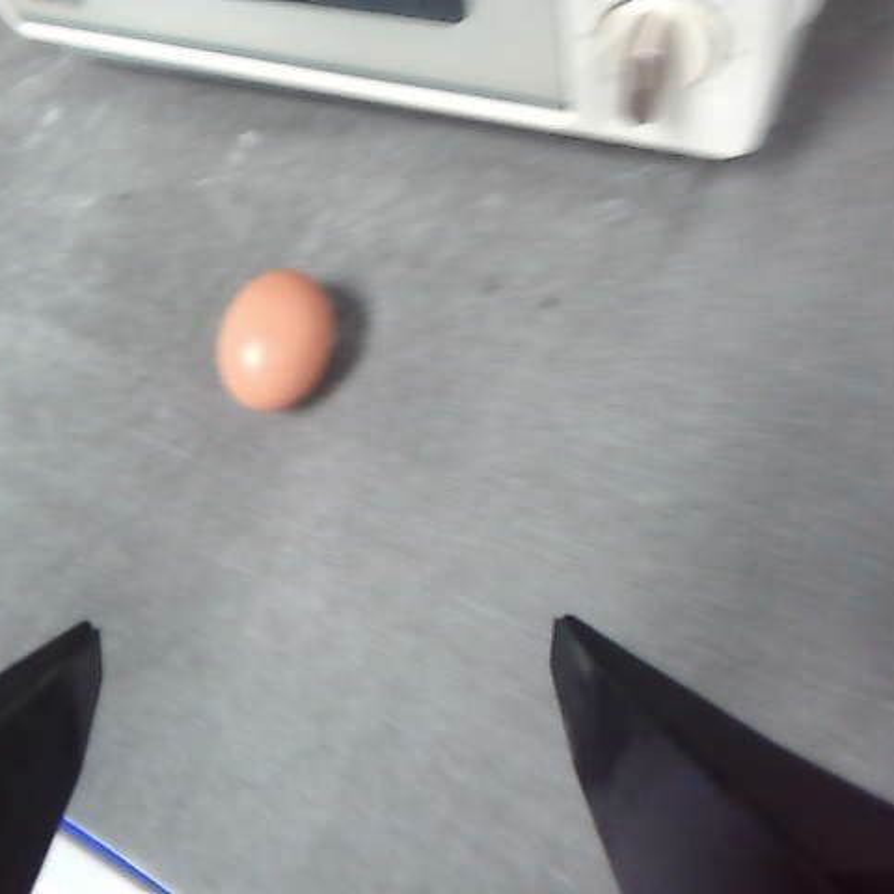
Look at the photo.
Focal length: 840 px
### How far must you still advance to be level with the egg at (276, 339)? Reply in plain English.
For the fingertips to be even with the egg at (276, 339), the arm must advance 20.7 centimetres.

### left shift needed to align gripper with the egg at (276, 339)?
yes

